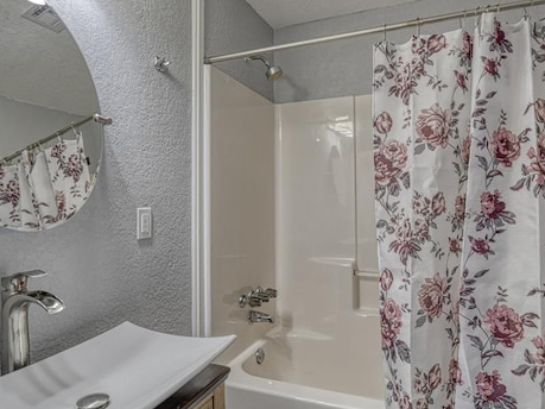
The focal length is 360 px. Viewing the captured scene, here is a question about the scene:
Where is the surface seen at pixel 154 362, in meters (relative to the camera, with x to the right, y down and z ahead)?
(-0.33, 0.45, 1.06)

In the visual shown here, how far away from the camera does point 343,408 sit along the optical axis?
1.36 m

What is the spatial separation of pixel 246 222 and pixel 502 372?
1.35 meters

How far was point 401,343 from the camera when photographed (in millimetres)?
1240

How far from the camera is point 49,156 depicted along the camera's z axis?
104 centimetres

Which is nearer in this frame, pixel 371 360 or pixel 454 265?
pixel 454 265

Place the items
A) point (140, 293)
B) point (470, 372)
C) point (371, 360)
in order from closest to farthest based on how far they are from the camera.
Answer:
1. point (470, 372)
2. point (140, 293)
3. point (371, 360)

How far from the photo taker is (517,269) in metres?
1.08

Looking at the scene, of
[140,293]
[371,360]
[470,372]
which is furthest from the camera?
[371,360]

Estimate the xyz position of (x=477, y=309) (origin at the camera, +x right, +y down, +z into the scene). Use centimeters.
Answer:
(64, 32, 112)

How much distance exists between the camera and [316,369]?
2.22 meters

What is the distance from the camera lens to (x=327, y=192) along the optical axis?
2330 mm

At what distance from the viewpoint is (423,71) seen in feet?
4.01

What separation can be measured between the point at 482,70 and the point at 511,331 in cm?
80

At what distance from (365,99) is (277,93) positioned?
0.62 meters

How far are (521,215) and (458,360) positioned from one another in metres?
0.49

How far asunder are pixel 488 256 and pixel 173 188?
1175 millimetres

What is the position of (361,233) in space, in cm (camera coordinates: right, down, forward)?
(55, 18, 224)

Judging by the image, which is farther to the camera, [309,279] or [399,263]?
[309,279]

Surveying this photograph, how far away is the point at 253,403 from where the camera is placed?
152 centimetres

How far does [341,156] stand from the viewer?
2.29 meters

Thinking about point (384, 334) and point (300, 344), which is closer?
point (384, 334)

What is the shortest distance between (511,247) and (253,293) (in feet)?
4.41
